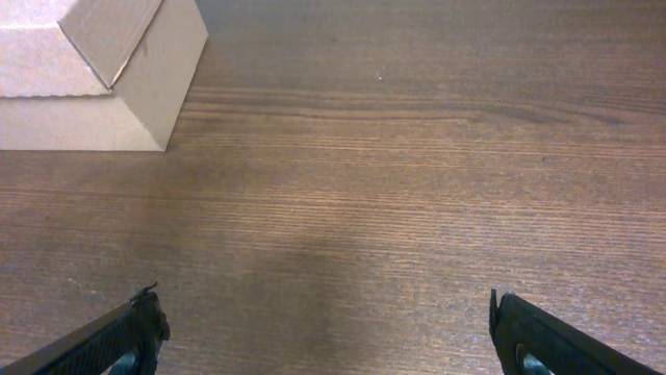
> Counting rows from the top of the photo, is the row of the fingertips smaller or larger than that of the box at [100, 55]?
The row number is larger for the fingertips.
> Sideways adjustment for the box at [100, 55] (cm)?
12.3 centimeters left or so.
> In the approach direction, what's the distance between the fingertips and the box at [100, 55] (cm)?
About 11.9 centimeters, forward only.
